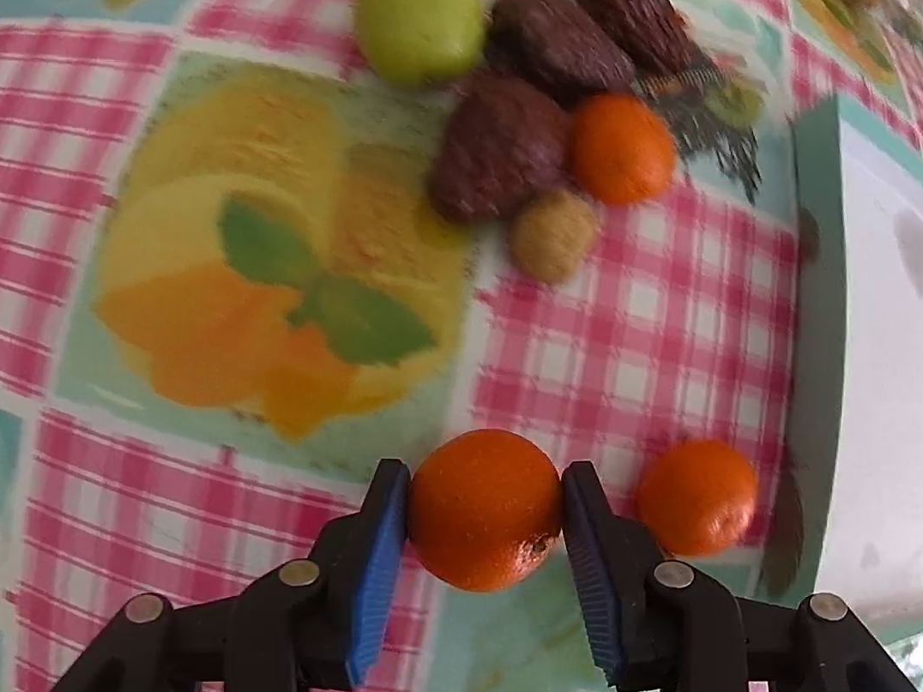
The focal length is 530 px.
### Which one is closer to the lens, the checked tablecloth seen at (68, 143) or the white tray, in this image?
The checked tablecloth and the white tray differ in depth, and the closer of them is the checked tablecloth.

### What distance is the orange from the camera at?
The orange appears at a camera distance of 4.2 in.

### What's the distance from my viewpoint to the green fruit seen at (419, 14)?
Measured from the camera, the green fruit seen at (419, 14) is 4.8 in away.

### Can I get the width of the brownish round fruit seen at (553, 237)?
The brownish round fruit seen at (553, 237) has a width of 0.8 in.

